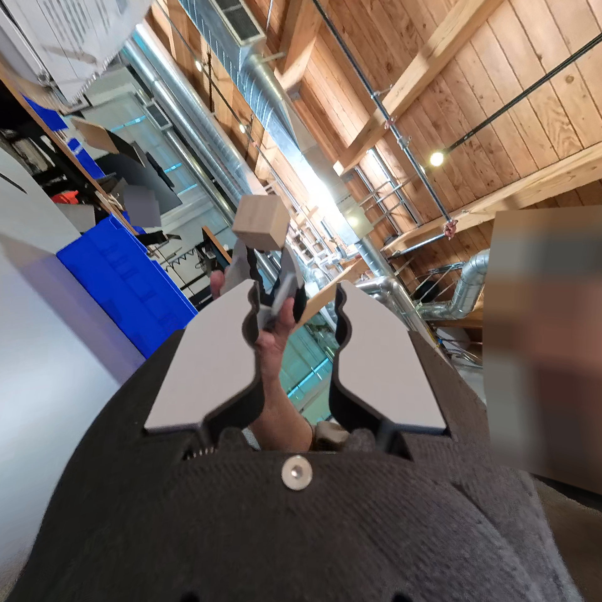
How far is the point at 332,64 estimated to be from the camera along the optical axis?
2.79 m

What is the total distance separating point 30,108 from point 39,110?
201mm

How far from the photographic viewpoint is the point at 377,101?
6.802 feet

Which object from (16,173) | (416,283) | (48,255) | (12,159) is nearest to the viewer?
(48,255)

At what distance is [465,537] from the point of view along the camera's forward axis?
0.04 m

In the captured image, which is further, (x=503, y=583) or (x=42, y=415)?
(x=42, y=415)

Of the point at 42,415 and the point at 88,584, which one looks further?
the point at 42,415

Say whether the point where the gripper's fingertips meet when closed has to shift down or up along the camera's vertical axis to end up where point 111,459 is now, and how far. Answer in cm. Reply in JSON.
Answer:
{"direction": "down", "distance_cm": 4.4}

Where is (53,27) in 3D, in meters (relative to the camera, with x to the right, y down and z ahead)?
(-0.233, -0.257, 0.238)

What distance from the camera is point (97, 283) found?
39.9 cm

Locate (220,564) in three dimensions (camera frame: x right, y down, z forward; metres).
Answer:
(-0.013, 0.041, 0.039)

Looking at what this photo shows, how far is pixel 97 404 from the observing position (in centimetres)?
22.7

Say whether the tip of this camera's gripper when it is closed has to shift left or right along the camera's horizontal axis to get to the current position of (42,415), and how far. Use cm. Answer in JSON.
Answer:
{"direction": "left", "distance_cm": 17.1}

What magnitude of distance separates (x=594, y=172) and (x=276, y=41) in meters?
3.60

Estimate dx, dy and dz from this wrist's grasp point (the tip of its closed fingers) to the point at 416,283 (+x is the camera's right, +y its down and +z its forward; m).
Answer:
(1.707, -0.244, 3.594)

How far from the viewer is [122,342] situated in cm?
37.7

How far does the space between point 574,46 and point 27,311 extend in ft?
9.21

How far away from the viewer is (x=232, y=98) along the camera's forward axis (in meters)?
4.57

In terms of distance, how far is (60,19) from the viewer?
0.782 feet

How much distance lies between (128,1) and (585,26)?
254.0cm

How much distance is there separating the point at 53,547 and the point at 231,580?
33mm

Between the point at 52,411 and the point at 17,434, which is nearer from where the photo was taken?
the point at 17,434

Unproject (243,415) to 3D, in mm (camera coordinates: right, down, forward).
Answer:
(-16, 32, 71)

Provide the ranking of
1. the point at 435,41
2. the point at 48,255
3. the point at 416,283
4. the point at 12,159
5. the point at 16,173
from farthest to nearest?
the point at 416,283 → the point at 435,41 → the point at 12,159 → the point at 16,173 → the point at 48,255

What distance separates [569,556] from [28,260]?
59.8 centimetres

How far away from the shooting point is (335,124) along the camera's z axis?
127.91 inches

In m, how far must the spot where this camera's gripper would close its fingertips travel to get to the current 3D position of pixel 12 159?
0.83
